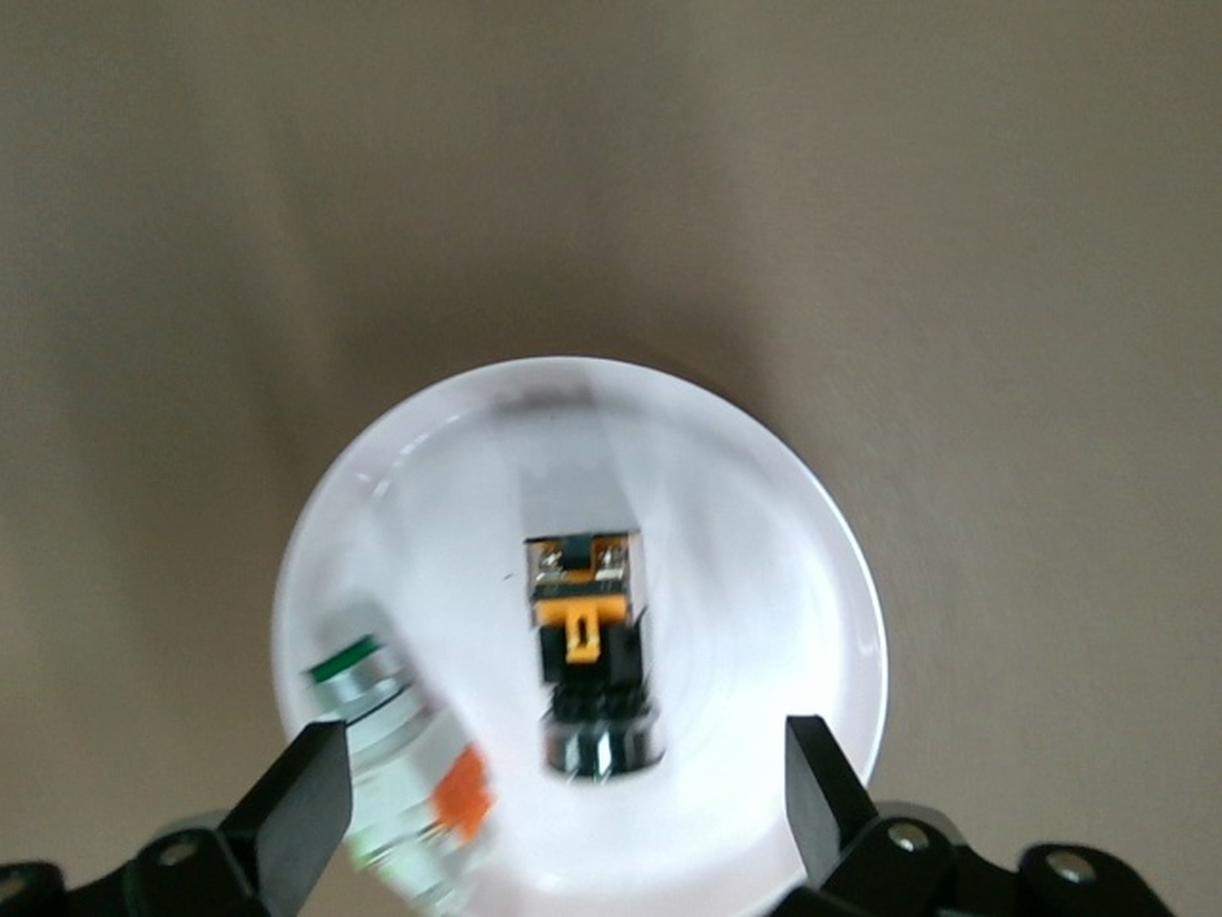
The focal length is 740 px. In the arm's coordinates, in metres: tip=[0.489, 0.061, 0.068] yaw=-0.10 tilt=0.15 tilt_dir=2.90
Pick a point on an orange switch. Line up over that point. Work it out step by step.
Orange switch: at (587, 639)
Spot straight below the gripper: (594, 669)
Error right in the image ≈ -0.002 m
Error up in the image ≈ 0.009 m
Image right, in the arm's axes = (cos(yaw), sin(yaw)) = (cos(-0.10), sin(-0.10)) = (0.995, -0.100)
Image up, in the arm's axes = (-sin(yaw), cos(yaw)) = (0.100, 0.995)
Move = error right · image right + error up · image up = -0.002 · (0.995, -0.100) + 0.009 · (0.100, 0.995) = (-0.001, 0.009) m
Target = tip + move = (0.489, 0.061) + (-0.001, 0.009) = (0.488, 0.070) m
Distance to move = √((-0.001)² + 0.009²) = 0.009 m
Lined up before moving (within 0.02 m)? 0.009 < 0.02, so yes
